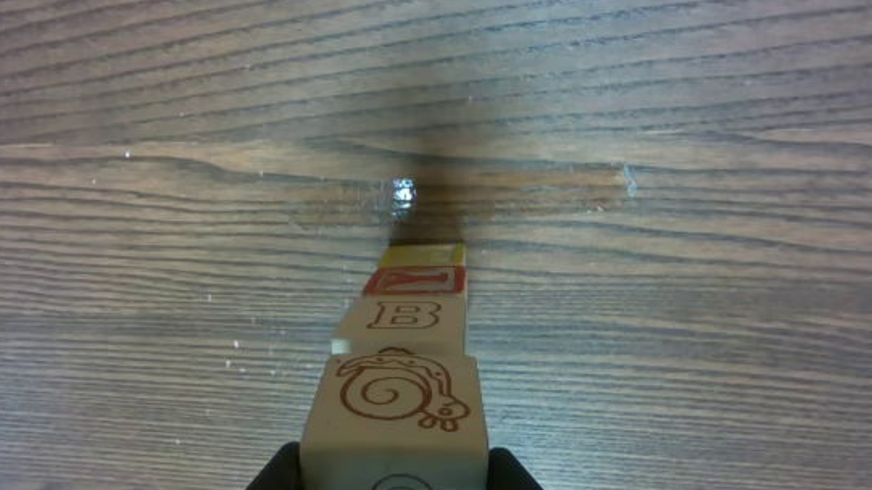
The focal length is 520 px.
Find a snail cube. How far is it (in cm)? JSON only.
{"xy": [394, 452], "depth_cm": 8.1}
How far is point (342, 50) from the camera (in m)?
0.187
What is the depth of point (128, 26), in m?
0.193
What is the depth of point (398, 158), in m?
0.196
